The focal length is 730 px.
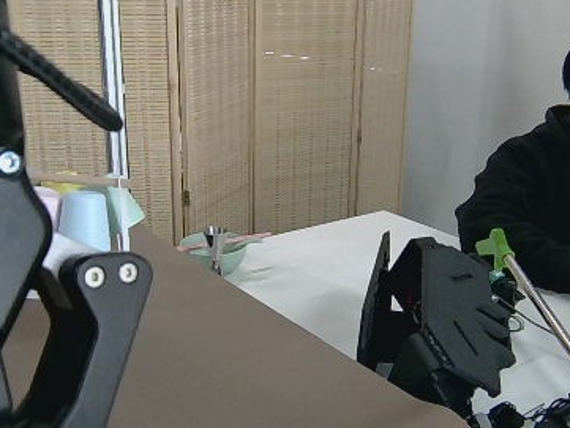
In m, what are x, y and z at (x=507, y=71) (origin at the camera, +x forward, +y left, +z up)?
(2.896, -0.883, 0.564)

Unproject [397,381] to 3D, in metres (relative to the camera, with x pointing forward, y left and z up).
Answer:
(0.927, -0.144, -0.215)

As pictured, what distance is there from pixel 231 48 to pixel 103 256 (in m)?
1.946

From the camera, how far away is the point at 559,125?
162.9cm

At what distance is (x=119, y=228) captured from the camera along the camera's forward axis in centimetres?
110.0

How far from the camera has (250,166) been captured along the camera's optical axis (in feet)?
7.513

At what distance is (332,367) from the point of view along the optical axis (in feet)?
2.965

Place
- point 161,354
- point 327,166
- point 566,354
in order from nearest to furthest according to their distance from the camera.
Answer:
1. point 161,354
2. point 566,354
3. point 327,166

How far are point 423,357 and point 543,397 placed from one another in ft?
0.857

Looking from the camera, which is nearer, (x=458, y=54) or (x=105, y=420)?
(x=105, y=420)

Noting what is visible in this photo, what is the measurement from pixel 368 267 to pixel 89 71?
0.881 metres

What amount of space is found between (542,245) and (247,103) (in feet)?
3.526

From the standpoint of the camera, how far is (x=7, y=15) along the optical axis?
16.7 centimetres

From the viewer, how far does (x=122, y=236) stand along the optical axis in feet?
3.644

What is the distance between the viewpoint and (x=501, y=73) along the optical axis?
2925mm

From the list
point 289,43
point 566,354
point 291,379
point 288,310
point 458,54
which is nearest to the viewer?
point 291,379

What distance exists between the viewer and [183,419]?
2.616 feet

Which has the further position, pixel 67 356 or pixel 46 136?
pixel 46 136

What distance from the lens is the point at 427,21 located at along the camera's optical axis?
319.2 centimetres

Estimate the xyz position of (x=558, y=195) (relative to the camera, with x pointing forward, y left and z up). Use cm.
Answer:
(156.7, -59.0, 4.1)

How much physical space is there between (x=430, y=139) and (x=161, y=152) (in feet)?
5.576

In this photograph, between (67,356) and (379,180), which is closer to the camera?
(67,356)

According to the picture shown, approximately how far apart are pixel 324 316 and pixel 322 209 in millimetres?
1269
